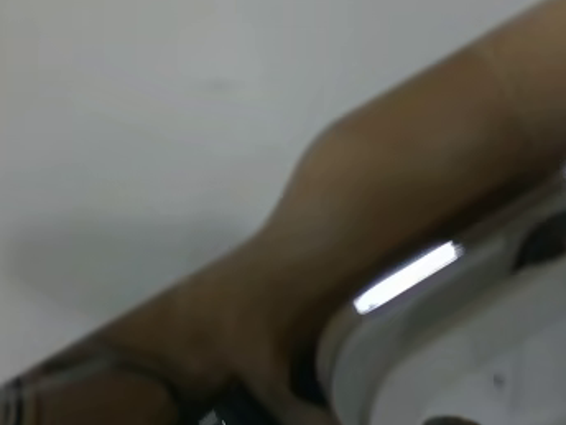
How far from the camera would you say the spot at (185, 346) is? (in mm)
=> 1324
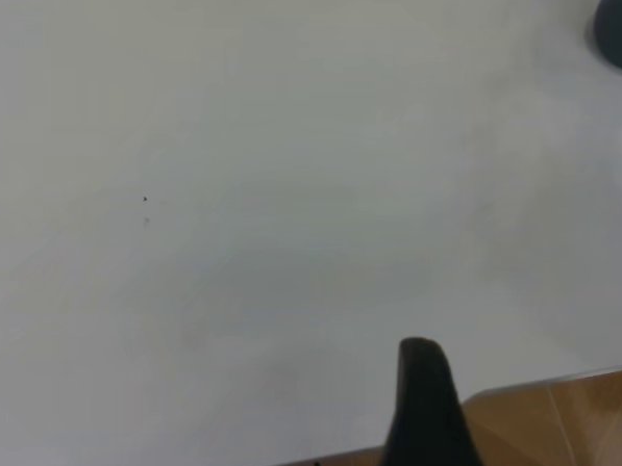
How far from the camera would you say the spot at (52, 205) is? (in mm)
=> 543
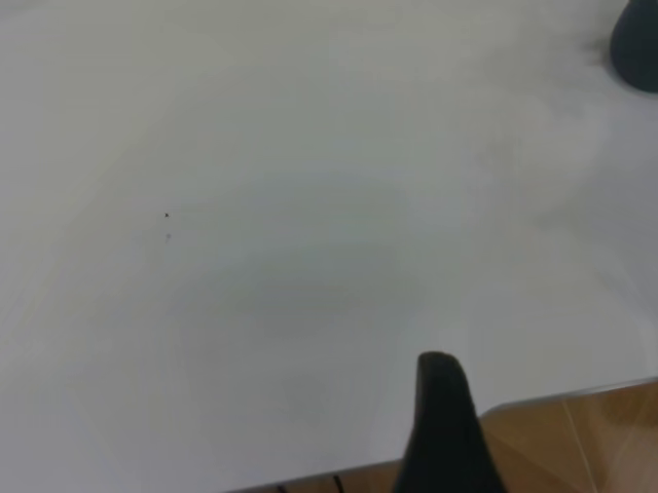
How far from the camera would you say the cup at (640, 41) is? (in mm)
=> 558
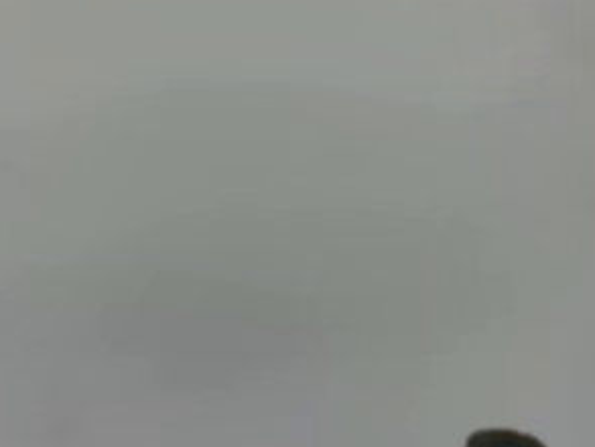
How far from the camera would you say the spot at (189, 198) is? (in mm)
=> 529
